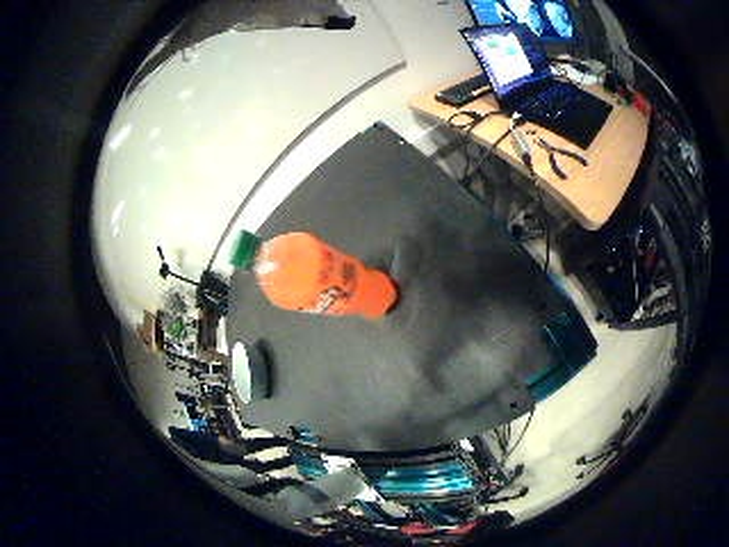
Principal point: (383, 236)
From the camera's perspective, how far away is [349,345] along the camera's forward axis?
0.831 ft

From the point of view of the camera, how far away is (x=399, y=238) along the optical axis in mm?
308

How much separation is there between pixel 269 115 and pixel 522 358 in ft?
3.075

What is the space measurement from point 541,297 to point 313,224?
53.9 cm

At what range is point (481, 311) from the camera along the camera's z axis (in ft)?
0.635

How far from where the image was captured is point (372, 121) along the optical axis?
657 millimetres

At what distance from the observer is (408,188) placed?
1.169 feet

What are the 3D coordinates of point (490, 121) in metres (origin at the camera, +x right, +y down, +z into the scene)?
(0.230, -0.274, 0.350)

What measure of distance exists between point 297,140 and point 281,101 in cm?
17.6

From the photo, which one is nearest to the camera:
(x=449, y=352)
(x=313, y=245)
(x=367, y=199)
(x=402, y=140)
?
(x=313, y=245)

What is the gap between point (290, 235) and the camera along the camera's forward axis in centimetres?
13.2

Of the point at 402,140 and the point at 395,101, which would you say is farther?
the point at 395,101

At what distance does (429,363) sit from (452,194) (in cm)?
26.6

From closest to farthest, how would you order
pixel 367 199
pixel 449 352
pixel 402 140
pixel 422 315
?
pixel 449 352 → pixel 422 315 → pixel 367 199 → pixel 402 140

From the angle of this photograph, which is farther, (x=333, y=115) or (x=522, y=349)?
(x=333, y=115)

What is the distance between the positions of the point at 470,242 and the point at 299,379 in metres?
0.427

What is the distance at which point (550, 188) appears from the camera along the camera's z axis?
231 mm

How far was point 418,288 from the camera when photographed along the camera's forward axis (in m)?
0.249

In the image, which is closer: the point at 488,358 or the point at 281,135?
the point at 488,358

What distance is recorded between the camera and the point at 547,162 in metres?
0.240

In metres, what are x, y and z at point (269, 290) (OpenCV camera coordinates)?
(-0.102, 0.046, 0.115)

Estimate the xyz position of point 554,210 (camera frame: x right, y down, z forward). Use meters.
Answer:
(0.917, -0.129, 0.784)

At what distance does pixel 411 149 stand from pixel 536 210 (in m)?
0.933
